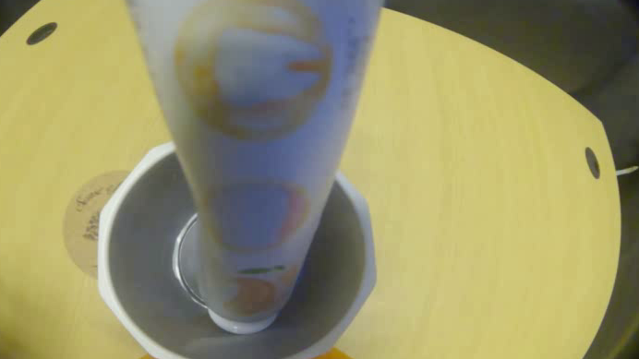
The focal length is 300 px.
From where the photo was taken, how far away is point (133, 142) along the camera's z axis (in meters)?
0.19

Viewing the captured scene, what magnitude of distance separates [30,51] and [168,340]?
42.3 cm

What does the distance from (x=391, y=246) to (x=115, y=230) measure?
17.9cm

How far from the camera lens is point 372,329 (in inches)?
6.97

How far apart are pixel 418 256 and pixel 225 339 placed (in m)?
0.16

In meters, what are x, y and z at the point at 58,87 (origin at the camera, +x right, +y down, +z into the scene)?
(-0.248, -0.111, 0.196)

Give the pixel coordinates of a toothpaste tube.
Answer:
(251, 75)

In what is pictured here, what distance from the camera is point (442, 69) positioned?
292 mm

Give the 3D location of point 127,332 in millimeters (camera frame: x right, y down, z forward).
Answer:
(-118, 117, 141)

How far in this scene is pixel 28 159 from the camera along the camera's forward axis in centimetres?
16.3

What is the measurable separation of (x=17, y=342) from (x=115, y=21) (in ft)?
1.32

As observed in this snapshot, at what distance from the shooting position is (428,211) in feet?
0.72

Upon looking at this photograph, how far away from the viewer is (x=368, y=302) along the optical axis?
185mm

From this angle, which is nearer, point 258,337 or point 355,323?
point 258,337

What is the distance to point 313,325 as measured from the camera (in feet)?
0.26

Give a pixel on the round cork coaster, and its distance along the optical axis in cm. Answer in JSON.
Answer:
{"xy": [85, 222], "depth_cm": 15.8}

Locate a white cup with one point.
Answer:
(252,127)

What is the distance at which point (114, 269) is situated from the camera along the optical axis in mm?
61

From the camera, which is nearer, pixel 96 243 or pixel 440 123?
pixel 96 243

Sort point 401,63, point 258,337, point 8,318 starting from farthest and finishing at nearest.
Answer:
point 401,63 → point 8,318 → point 258,337

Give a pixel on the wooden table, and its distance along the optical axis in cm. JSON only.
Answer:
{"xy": [477, 213], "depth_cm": 22.6}
